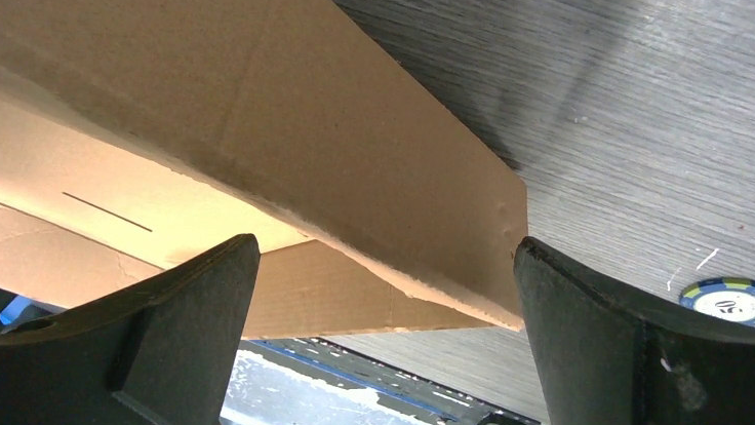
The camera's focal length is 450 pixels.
Which side of the plain brown corrugated cardboard box near [190, 111] is the chip on in the image, left or right?
Right.
To reach the chip in this image, which way should the plain brown corrugated cardboard box near [190, 111] go vertically?
Down.
With the camera as the reference point, is the chip closer or farther than the plain brown corrugated cardboard box near [190, 111]?
Farther.
